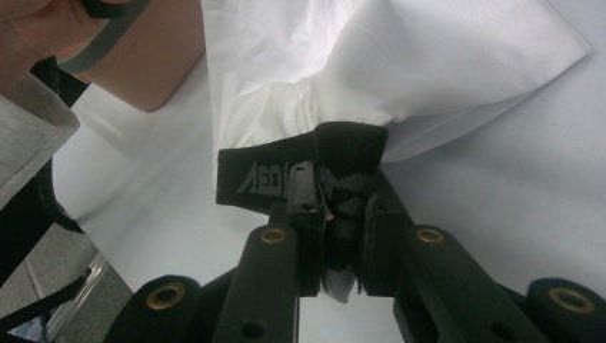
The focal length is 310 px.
In camera coordinates, the point at 512,166 has a depth of 16.2 cm.
As the crow flies, the waistband at 352,152 to the point at 332,222 is 2.1 cm.
The distance from the camera to the waistband at 352,152 is 8.8 cm.
